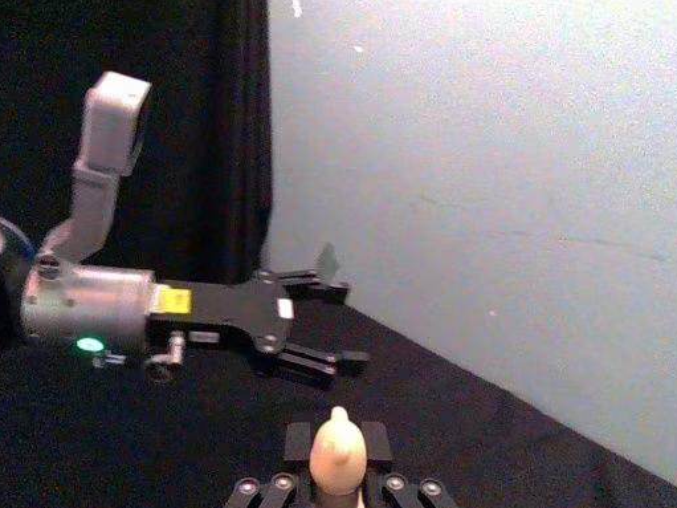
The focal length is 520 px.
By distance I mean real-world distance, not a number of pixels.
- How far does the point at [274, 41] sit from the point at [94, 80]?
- 31.9 cm
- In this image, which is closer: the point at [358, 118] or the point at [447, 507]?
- The point at [447, 507]
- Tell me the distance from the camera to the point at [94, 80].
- 87.6 cm
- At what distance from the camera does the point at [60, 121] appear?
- 86.4 cm
